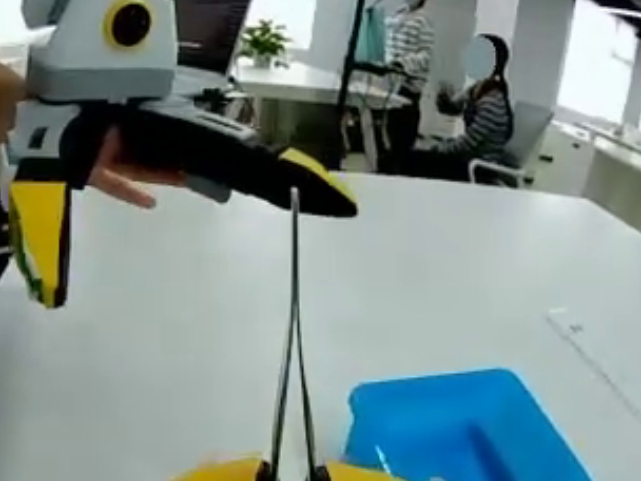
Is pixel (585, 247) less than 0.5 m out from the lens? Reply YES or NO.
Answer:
NO
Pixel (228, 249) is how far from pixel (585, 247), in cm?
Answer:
60.0 cm
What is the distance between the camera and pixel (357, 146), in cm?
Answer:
254.0 cm
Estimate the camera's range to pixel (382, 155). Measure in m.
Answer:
2.440 m
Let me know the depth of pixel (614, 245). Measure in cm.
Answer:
73.2 cm
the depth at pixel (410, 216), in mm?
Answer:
660 mm
